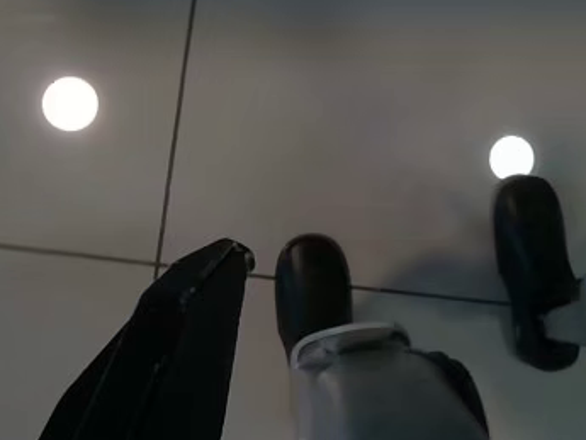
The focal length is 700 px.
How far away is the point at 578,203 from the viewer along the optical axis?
0.68m

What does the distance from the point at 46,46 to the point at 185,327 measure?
2.025 feet

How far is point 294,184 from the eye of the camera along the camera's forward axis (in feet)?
2.18

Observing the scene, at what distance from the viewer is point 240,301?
119mm

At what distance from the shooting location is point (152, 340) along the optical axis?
0.08 meters

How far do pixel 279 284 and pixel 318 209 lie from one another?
0.08 m

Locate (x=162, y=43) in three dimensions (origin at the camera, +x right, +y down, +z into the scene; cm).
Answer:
(-11.9, -16.3, 64.9)

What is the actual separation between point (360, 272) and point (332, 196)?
79 millimetres

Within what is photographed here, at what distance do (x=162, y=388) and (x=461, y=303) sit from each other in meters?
0.63

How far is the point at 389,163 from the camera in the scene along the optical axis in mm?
665

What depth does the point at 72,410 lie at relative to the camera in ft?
0.25

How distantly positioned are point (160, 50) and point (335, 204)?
0.711 feet

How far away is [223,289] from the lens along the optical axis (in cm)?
10.4

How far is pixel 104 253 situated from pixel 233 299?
0.57 meters

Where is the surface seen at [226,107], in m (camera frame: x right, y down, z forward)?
(-0.061, -0.105, 0.657)

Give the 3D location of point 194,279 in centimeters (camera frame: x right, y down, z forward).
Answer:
(-1.3, 0.8, 9.4)

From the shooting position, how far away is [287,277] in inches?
26.02

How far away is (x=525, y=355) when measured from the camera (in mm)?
682
